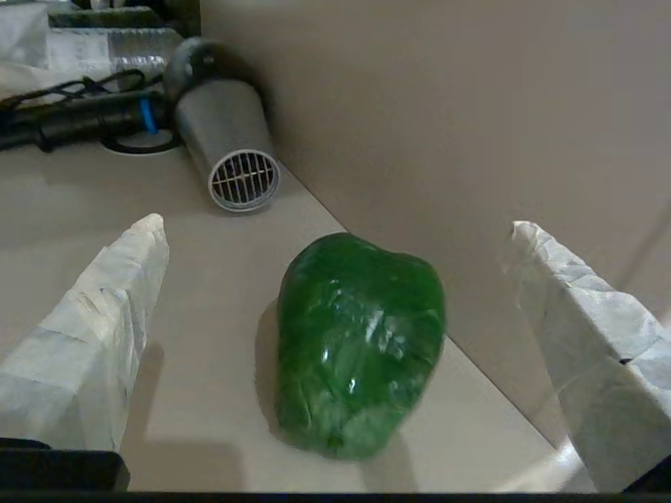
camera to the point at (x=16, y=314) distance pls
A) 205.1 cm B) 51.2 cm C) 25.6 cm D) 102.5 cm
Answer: C
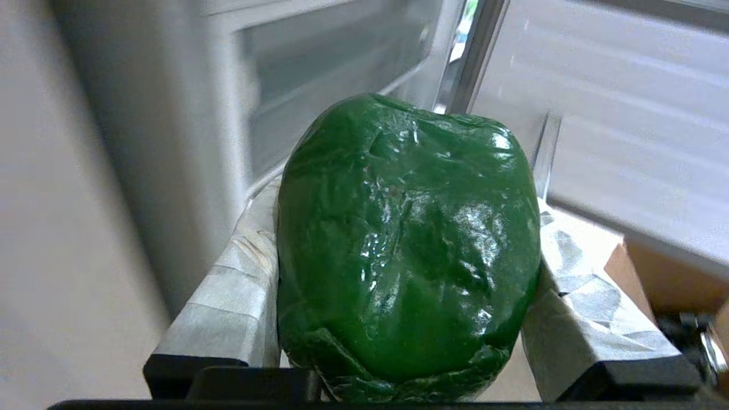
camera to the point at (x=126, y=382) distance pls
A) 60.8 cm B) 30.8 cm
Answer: B
